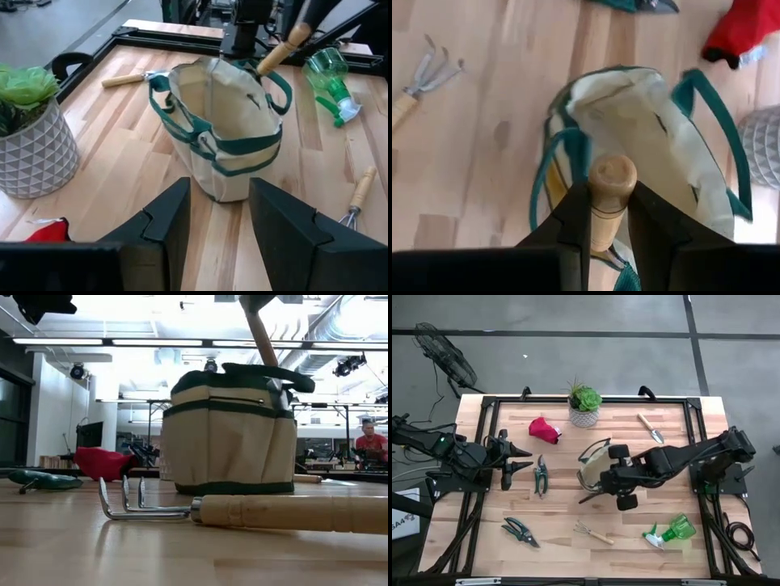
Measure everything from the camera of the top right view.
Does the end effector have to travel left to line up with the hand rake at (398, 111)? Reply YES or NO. YES.
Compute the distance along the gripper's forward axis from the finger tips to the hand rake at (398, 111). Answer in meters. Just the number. 0.16
